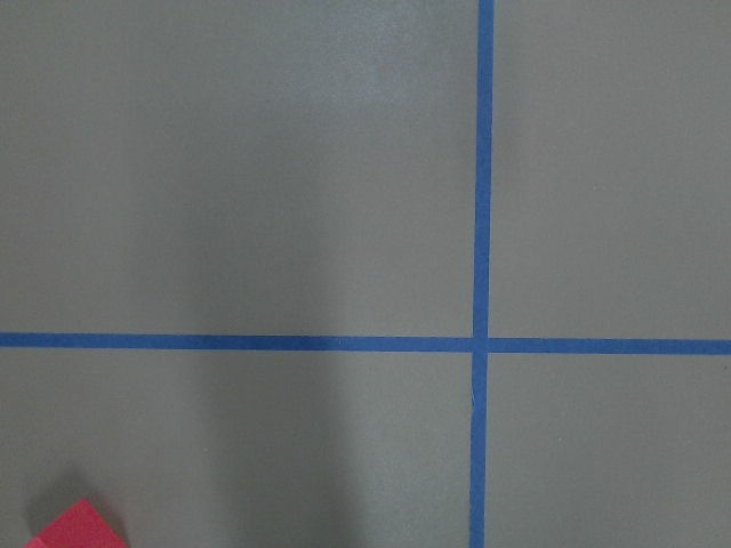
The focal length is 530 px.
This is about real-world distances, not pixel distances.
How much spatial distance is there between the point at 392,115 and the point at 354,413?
0.20 metres

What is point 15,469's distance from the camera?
0.36 m

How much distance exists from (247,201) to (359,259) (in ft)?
0.28

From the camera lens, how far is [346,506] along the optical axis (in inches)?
13.97

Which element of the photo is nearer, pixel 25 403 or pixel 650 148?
pixel 650 148

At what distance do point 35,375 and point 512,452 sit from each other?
32.7 centimetres

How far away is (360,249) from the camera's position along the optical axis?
348 mm

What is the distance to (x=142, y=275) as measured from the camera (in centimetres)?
35.5

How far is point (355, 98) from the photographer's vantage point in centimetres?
34.5

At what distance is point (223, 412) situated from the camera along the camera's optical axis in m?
0.36

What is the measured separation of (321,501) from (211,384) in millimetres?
109

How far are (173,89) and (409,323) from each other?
220mm

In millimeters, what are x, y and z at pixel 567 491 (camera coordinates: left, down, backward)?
(-133, 146, -349)

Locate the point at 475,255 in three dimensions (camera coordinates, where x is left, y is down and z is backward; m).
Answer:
(-0.072, -0.011, -0.345)

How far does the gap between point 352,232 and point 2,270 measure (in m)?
0.24

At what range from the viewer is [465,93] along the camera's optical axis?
0.34 m

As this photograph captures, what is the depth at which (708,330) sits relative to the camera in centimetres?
34.1

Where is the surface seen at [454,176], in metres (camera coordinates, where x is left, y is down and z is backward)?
(-0.058, -0.063, -0.344)

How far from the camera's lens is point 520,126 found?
13.43 inches
